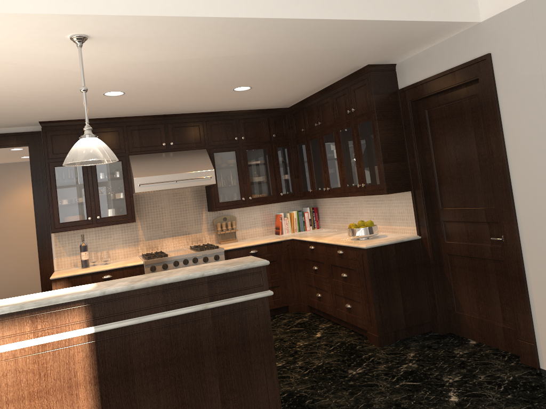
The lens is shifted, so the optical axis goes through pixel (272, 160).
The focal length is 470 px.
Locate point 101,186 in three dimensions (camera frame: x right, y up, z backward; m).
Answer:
(-1.98, -0.31, -5.42)

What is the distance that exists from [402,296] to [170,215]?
9.86 ft

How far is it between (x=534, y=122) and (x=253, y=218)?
385 centimetres

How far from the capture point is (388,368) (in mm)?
3729

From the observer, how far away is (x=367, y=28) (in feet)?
11.2

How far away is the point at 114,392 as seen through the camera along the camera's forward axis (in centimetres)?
251

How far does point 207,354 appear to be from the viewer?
2.70 metres

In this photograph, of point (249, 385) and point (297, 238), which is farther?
point (297, 238)

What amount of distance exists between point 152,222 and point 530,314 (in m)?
4.18

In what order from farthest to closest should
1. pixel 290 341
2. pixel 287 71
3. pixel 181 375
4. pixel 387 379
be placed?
pixel 290 341, pixel 287 71, pixel 387 379, pixel 181 375

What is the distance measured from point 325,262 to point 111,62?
3.02 m

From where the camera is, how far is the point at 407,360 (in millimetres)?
3841

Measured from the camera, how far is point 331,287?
5009 millimetres

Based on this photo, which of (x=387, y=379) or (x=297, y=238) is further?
(x=297, y=238)

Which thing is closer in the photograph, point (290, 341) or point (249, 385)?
point (249, 385)

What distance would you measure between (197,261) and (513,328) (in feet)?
10.5

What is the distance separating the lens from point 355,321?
4.61 metres

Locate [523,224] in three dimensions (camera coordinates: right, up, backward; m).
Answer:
(1.82, -0.47, -3.42)

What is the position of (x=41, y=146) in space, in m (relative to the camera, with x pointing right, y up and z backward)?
(-2.71, 0.16, -5.50)

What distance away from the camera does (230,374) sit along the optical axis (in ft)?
8.98

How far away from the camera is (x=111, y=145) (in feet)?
18.1

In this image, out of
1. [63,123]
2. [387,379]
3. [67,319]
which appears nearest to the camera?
[67,319]

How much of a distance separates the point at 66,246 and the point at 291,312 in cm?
277
